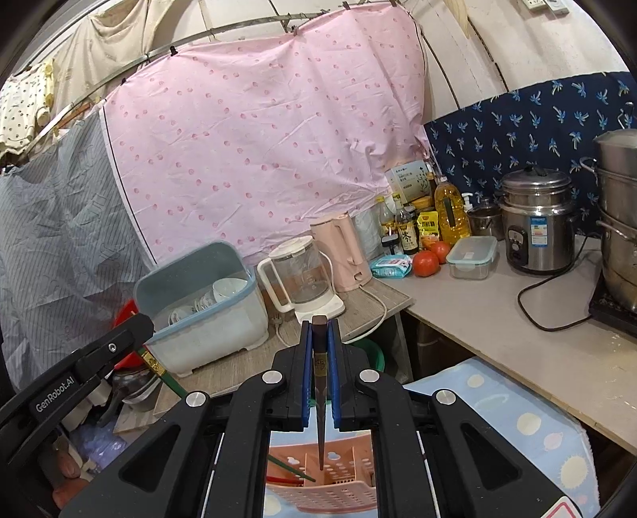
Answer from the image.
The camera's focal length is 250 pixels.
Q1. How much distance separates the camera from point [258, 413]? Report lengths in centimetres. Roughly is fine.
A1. 6cm

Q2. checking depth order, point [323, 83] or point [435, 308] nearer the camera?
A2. Point [435, 308]

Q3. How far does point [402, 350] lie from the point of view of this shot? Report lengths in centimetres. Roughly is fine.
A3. 75cm

